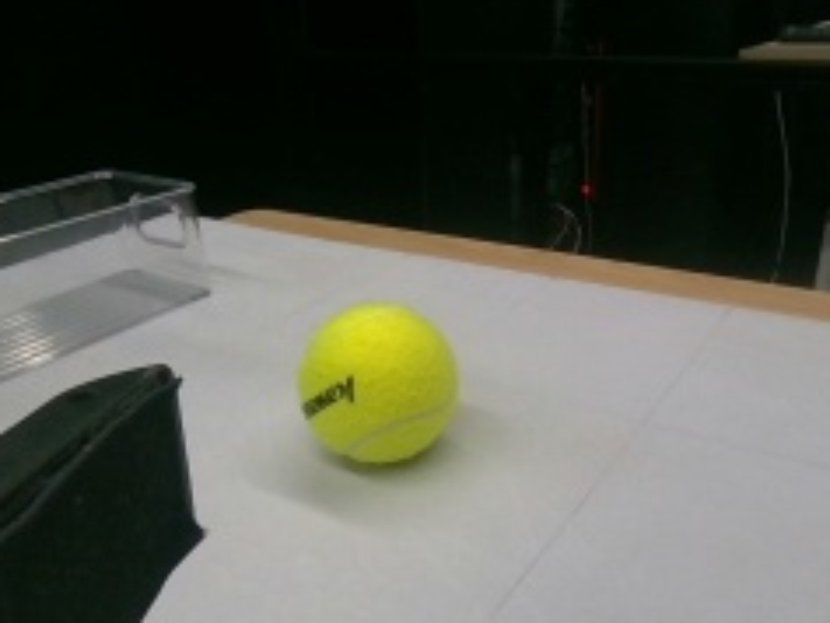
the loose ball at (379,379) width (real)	6.2 centimeters
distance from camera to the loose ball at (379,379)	28.8 centimeters
